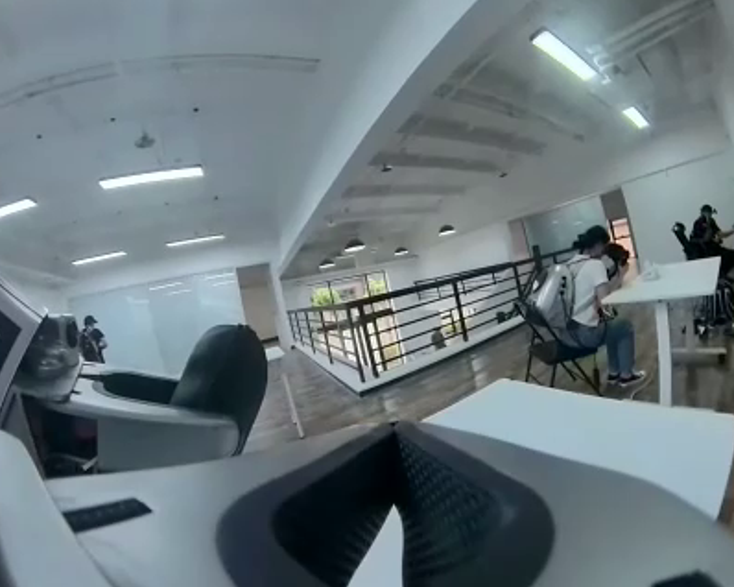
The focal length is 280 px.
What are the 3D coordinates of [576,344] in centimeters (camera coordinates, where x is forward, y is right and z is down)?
(144.0, 128.8, 33.5)

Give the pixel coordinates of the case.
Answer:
[225,377]

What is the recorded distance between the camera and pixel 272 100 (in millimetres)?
2280

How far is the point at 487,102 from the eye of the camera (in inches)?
104.38

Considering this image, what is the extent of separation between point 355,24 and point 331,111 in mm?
722

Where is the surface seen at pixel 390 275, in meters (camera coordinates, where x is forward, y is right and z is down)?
(4.162, 0.343, -0.263)

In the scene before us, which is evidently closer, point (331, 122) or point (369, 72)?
point (369, 72)

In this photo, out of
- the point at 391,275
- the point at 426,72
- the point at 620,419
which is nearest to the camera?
the point at 620,419

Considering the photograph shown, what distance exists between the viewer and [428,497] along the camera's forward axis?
78 mm

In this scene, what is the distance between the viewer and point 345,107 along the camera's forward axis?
177.6 centimetres

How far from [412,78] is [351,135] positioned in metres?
0.737

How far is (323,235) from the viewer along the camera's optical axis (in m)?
4.208

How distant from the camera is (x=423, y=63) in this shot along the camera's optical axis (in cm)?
97.7

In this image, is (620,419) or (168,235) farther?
(168,235)

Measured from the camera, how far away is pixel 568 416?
451 millimetres

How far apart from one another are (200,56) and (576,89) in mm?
3918

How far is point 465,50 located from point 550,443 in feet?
4.603

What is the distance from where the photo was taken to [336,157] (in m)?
2.053
